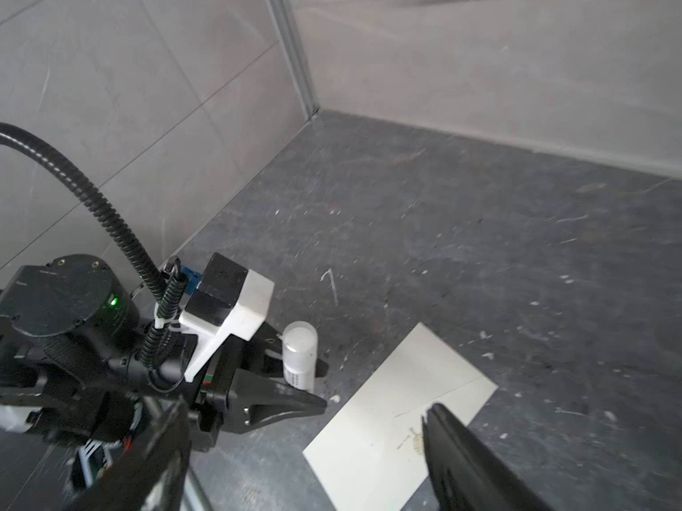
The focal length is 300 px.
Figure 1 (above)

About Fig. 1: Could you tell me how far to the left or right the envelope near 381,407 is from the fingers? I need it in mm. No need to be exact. Close to 94 mm to the right.
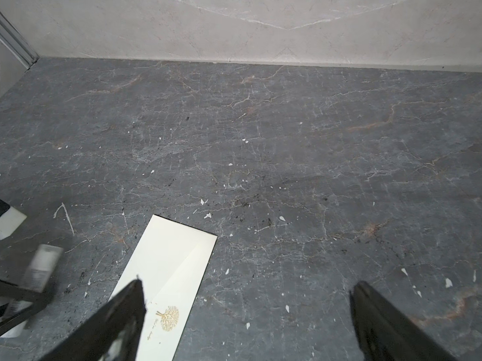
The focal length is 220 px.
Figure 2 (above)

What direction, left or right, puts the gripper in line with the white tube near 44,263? The answer is left.
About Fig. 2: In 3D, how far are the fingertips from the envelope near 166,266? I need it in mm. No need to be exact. 250 mm, roughly.
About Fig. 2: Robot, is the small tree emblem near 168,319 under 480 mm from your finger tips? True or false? true
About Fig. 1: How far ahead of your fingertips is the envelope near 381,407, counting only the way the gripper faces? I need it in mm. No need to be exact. Roughly 183 mm.
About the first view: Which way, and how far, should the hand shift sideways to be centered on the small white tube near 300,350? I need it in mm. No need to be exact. Roughly 3 mm to the left.
